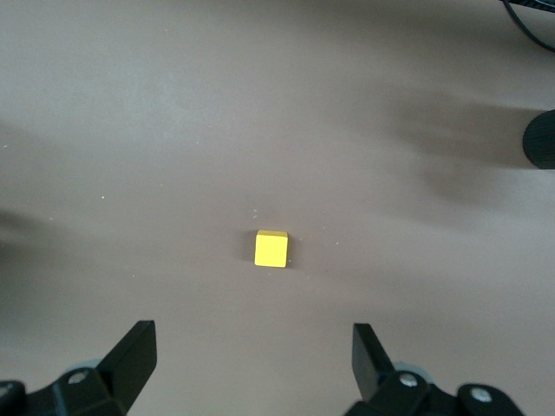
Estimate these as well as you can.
The gripper's remaining advance to be level with the yellow block is 36.7 cm.
